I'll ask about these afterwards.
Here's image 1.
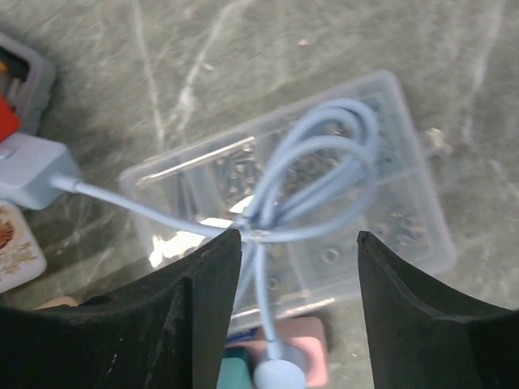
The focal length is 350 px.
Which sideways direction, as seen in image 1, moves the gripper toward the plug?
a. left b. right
a
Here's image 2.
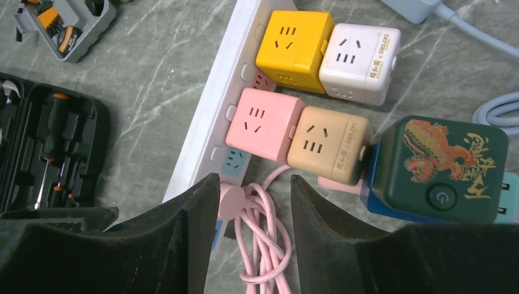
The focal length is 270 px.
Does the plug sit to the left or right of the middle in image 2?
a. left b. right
b
